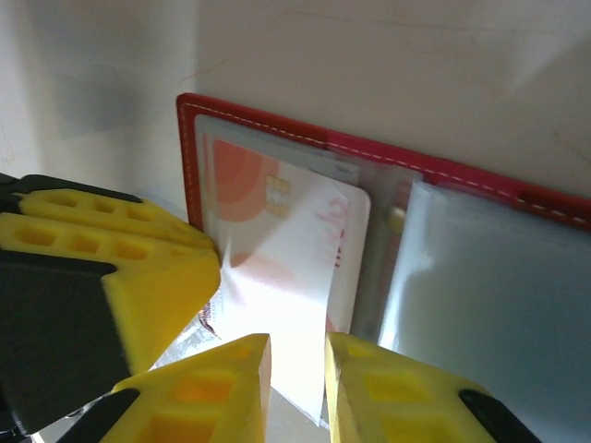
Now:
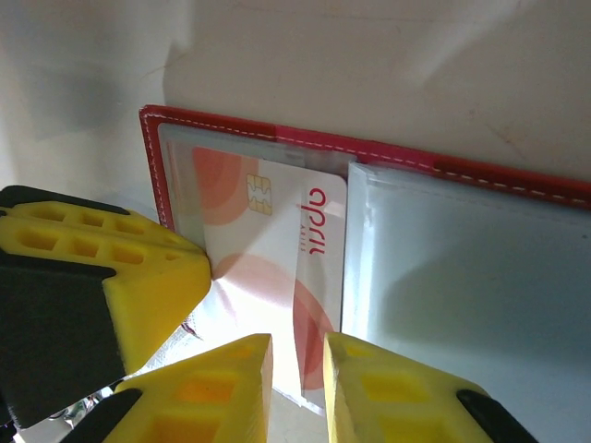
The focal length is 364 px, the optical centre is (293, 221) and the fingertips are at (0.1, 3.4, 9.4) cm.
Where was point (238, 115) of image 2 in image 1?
[285, 114]
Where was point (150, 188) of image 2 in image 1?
[179, 181]
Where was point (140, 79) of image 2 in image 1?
[177, 85]
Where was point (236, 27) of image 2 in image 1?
[286, 32]
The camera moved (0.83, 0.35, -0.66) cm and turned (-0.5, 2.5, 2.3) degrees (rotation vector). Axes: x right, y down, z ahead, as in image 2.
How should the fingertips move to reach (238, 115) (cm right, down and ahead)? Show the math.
Same point in image 1: (285, 114)
Lens distortion: small
Without the rotation = (285, 114) rotated by (0.5, -2.5, -2.3) degrees = (265, 111)
Disparity in x = 265 − 238 = 27 px
Pixels from centre = 265 − 293 = -28 px
Depth = (focal length × move right − pixels from centre × move ahead) / disparity = (364 × 0.83 − (-28) × (-0.66)) / 27 = (302.12 − 18.48) / 27 = 283.64 / 27 = 10.5 cm
Right of the camera = (x − centre x) × depth / focal length = (238 − 293) × 10.5 / 364 = -1.6 cm
Down from the camera = (y − centre y) × depth / focal length = (115 − 221) × 10.5 / 364 = -3.1 cm
Offset = (right, down, depth) − fingertips = (-1.6, -3.1, 10.5) − (0.1, 3.4, 9.4) = (-1.7, -6.5, 1.1) cm
If I closed now, would that point be between the fingertips? no
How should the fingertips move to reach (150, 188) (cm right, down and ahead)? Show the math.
Same point in image 1: (179, 181)
Lens distortion: too large to triangulate
Depth ≈ 15.0 cm
Right of the camera = (x − centre x) × depth / focal length = (150 − 293) × 15.0 / 364 = -5.9 cm
Down from the camera = (y − centre y) × depth / focal length = (188 − 221) × 15.0 / 364 = -1.4 cm
Offset = (right, down, depth) − fingertips = (-5.9, -1.4, 15.0) − (0.1, 3.4, 9.4) = (-6.0, -4.8, 5.6) cm
If I closed now, would that point be between the fingertips? no
